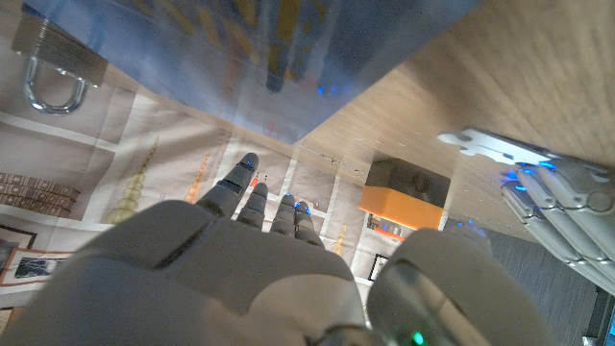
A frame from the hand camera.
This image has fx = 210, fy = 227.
the surface at (55, 231) depth from viewpoint (inches): 17.4
depth to the orange box @ (404, 196) (inches): 9.3
the surface at (55, 26) depth (from camera) (inches): 6.6
camera range to the surface at (556, 287) (inches): 56.6
the surface at (129, 65) z distance from camera (inches): 6.3
